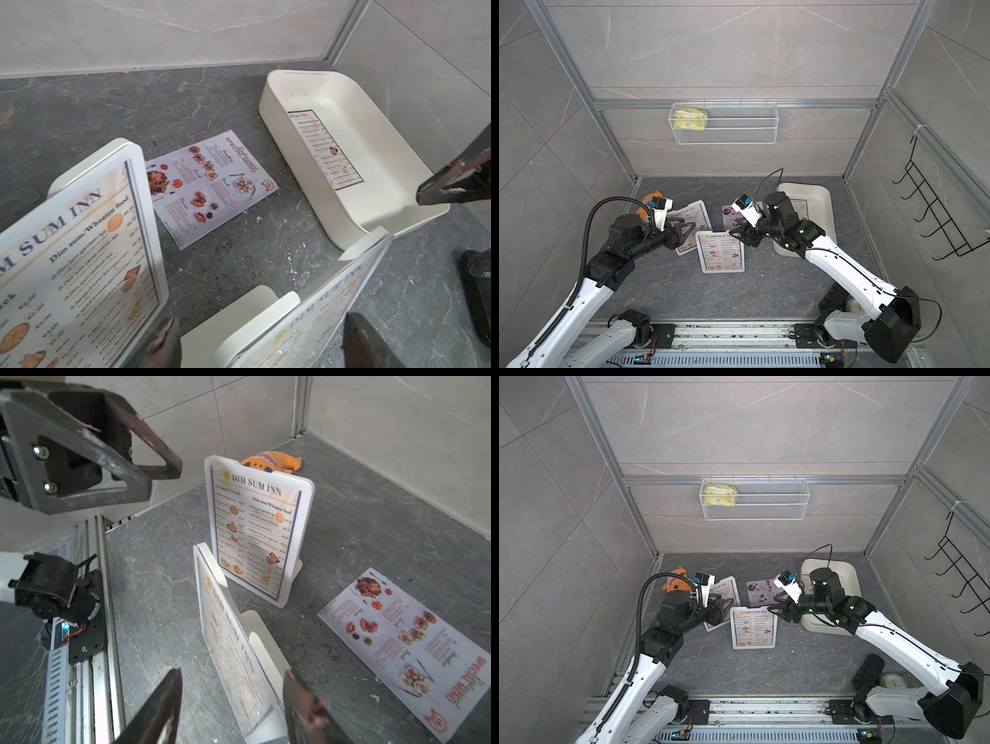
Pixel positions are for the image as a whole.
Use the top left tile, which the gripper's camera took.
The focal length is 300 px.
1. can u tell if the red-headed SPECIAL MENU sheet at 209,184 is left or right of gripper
Left.
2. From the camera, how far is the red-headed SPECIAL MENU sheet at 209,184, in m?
0.468 m.
